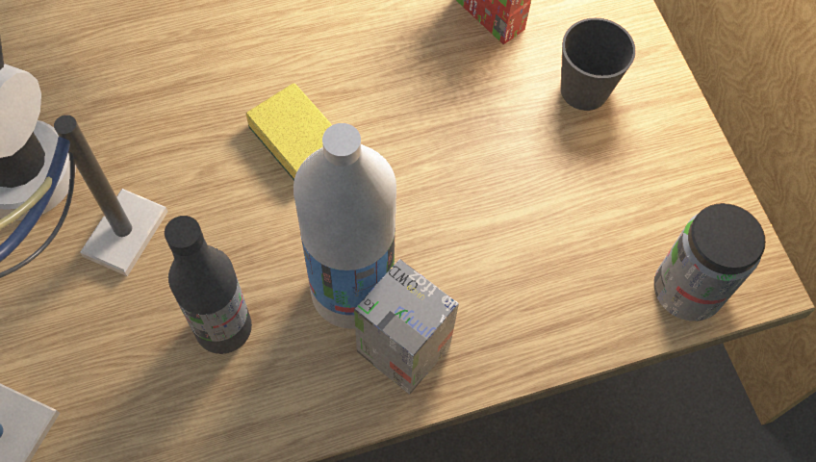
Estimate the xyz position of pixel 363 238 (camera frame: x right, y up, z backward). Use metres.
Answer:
(-0.038, -0.006, -0.820)

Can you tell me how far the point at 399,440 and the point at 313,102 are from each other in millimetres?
407

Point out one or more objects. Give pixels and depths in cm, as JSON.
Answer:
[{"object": "bottle", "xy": [206, 289], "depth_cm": 86.1}, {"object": "jar", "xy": [709, 261], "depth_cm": 90.9}]

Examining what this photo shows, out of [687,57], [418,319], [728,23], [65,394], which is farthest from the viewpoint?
[687,57]

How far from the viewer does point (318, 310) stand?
1.01 meters

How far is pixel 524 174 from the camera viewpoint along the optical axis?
109.9 centimetres

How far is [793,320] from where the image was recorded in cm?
105.3

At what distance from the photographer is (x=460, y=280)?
3.415 ft

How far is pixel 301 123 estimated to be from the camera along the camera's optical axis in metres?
1.09

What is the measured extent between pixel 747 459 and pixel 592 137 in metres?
0.83

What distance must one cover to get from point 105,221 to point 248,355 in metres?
0.22

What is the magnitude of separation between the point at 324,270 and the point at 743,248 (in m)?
0.40

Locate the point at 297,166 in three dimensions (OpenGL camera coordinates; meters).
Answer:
(-0.121, 0.072, -1.063)

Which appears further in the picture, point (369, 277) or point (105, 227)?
point (105, 227)

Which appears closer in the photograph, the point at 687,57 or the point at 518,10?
the point at 518,10

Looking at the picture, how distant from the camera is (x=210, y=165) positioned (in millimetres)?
1094

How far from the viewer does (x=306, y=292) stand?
1.03 m

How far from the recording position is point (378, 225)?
0.82 meters
